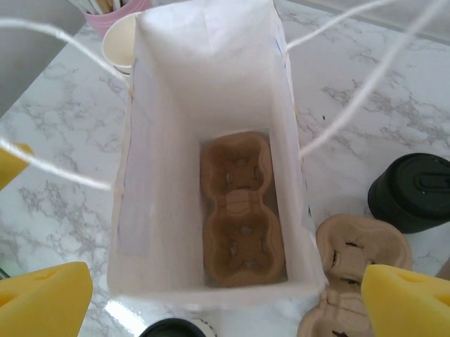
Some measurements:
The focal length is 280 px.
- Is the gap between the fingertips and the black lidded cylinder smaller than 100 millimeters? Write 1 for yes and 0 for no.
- 0
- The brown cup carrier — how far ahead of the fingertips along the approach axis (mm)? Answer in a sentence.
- Moving straight along its axis, the tool tip reaches the level of the brown cup carrier after 246 millimeters.
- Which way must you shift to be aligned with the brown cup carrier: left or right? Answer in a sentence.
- In the photo, the brown cup carrier is found to the right of the gripper.
